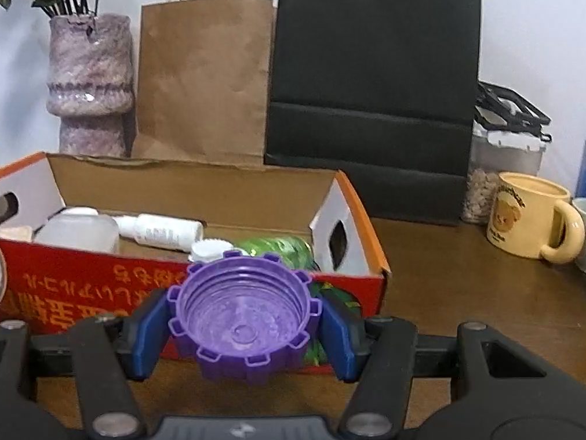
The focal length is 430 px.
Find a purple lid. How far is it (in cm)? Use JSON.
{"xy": [244, 315], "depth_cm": 14.3}
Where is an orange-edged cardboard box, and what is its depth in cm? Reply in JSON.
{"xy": [54, 286], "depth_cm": 23.7}
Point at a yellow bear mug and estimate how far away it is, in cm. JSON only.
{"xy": [534, 221], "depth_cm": 39.8}
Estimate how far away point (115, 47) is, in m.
0.575
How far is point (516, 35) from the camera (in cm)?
52.0
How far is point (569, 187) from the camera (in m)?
0.560
